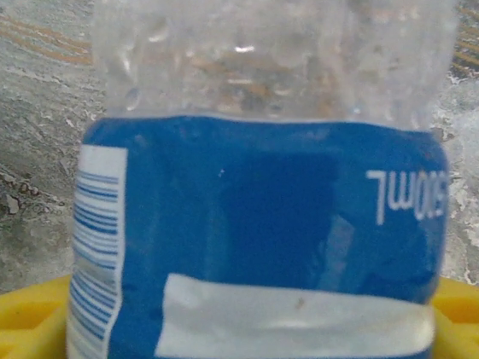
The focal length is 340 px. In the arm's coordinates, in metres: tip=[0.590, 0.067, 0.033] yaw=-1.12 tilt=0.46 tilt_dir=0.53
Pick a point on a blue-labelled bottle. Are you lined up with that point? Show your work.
Blue-labelled bottle: at (259, 231)
Where the gripper would land: (243, 272)
Offset right in the picture ≈ 0.004 m
Offset up in the picture ≈ 0.022 m
Picture right, in the arm's axes = (cos(yaw), sin(yaw)) = (cos(-1.12), sin(-1.12)) = (0.436, -0.900)
Picture up, in the arm's axes = (-sin(yaw), cos(yaw)) = (0.900, 0.436)
Move = offset right × picture right + offset up × picture up = 0.004 × (0.436, -0.900) + 0.022 × (0.900, 0.436) = (0.022, 0.006) m
Goal = tip + move = (0.590, 0.067) + (0.022, 0.006) = (0.612, 0.073) m
Distance to move = √(0.022² + 0.006²) = 0.023 m
Lined up (within 0.02 m)? 0.023 ≥ 0.02, so no
